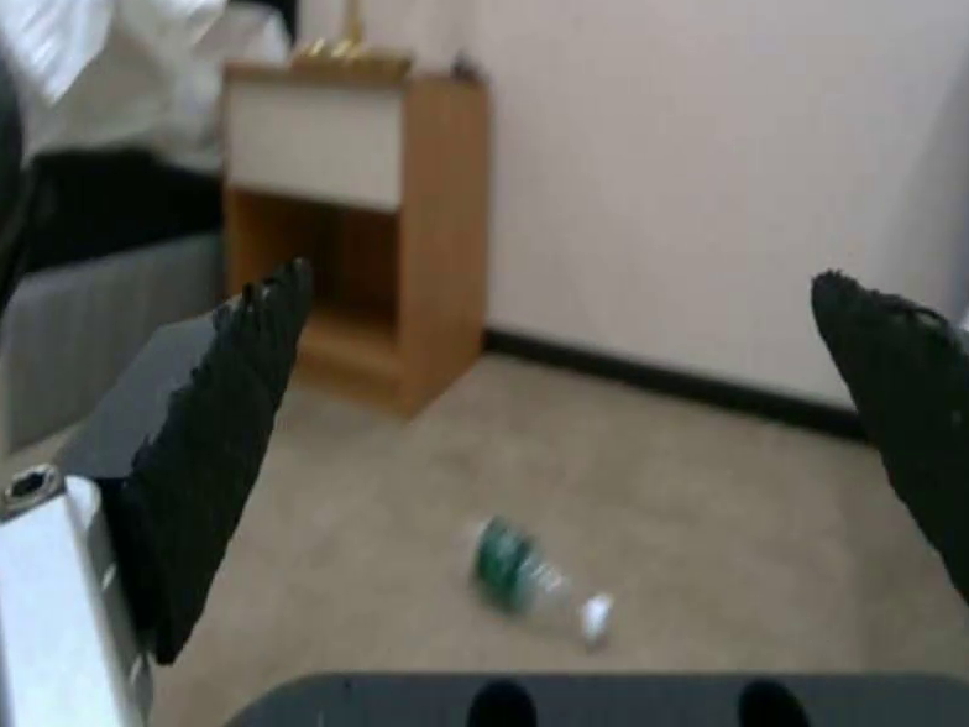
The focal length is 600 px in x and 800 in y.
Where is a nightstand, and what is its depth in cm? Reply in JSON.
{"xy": [359, 174], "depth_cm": 100.6}
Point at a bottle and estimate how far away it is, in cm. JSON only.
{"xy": [516, 576], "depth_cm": 66.2}
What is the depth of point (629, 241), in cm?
118.6
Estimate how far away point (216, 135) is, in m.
1.129
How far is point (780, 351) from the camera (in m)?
1.108
